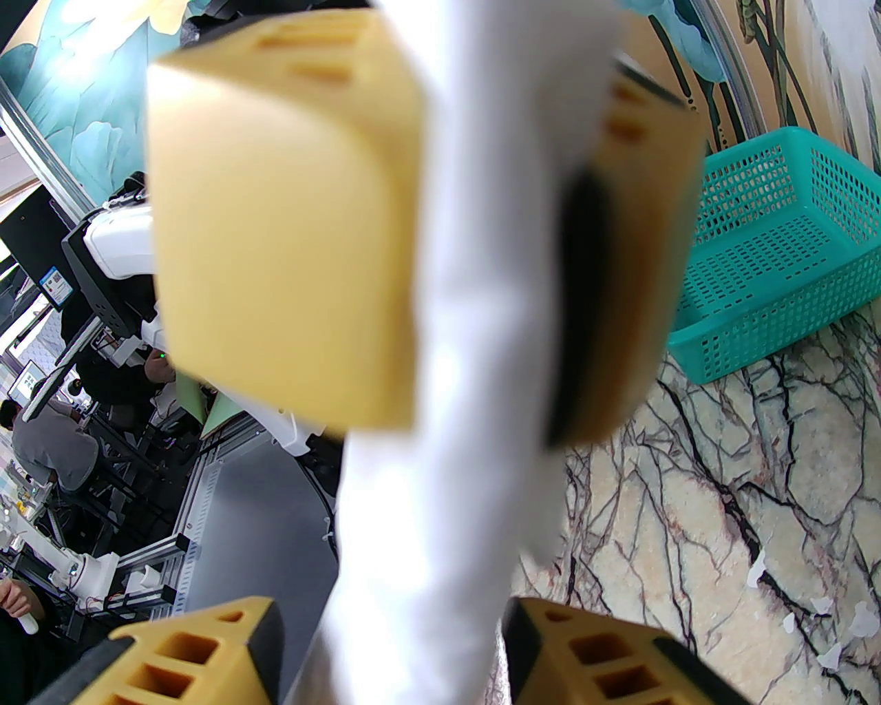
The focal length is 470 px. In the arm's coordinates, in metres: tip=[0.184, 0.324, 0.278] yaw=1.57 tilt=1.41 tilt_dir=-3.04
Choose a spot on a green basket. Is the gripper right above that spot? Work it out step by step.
Green basket: at (766, 297)
Where the gripper would land: (616, 681)
Offset right in the image ≈ 0.216 m
Offset up in the image ≈ 0.190 m
Image right, in the arm's axes = (cos(yaw), sin(yaw)) = (cos(1.57), sin(1.57)) = (0.001, 1.000)
Image up, in the arm's axes = (-sin(yaw), cos(yaw)) = (-1.000, 0.001)
Move = offset right · image right + offset up · image up = 0.216 · (0.001, 1.000) + 0.190 · (-1.000, 0.001) = (-0.190, 0.216) m
New position = tip + move = (0.184, 0.324) + (-0.190, 0.216) = (-0.006, 0.540) m
Distance to move = √((-0.190)² + 0.216²) = 0.288 m
Lined up (within 0.02 m)? 0.288 ≥ 0.02, so no
